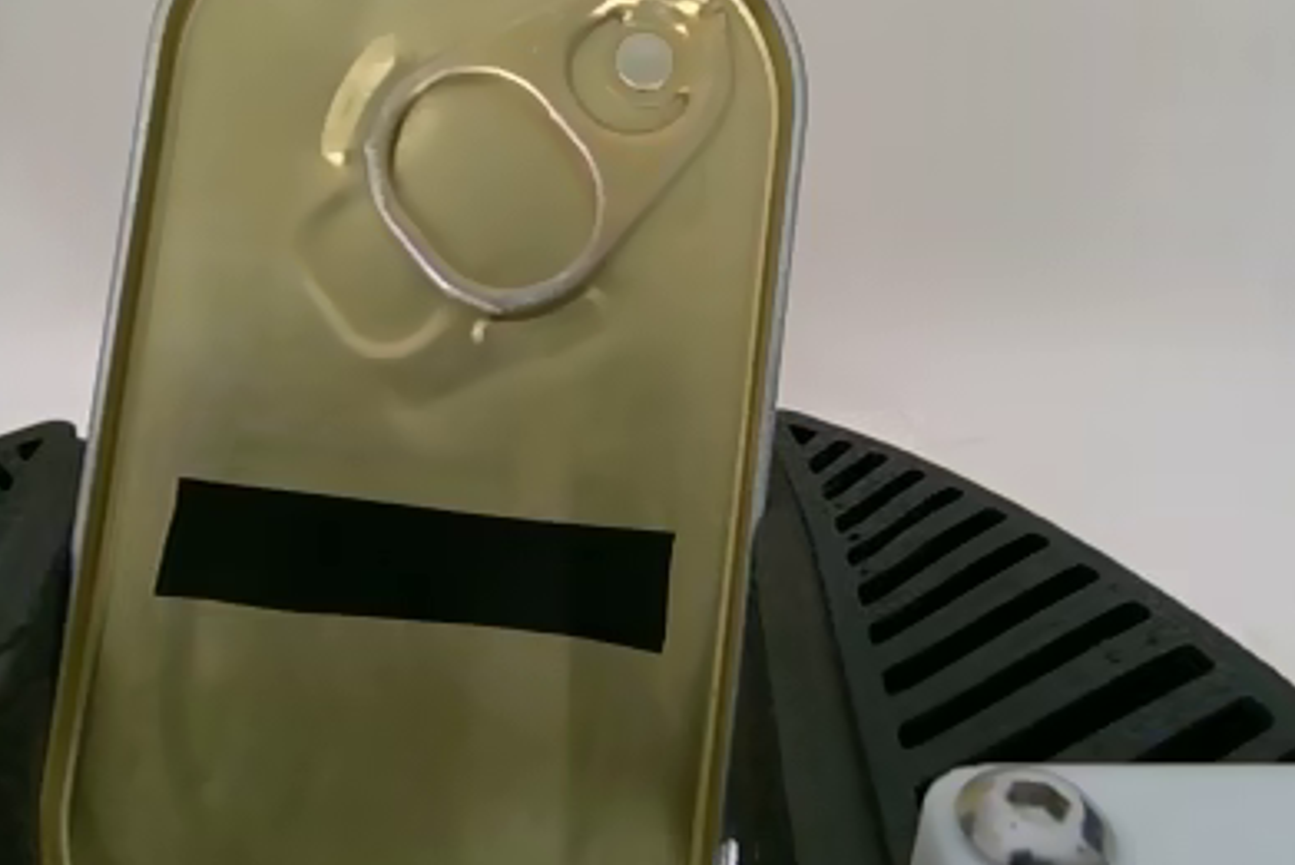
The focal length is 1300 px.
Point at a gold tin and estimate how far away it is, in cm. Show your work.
Pixel: (445, 306)
Endpoints: (94, 438), (751, 524)
Apparent span = sqrt((751 - 94)^2 + (524 - 438)^2) = 663 px
Actual span ≈ 5.8 cm
Distance from the camera = focal length * actual span / apparent span = 1300 * 5.8 / 663 = 11.4 cm
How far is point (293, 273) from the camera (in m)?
0.12
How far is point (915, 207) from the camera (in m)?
0.27
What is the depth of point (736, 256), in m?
0.12
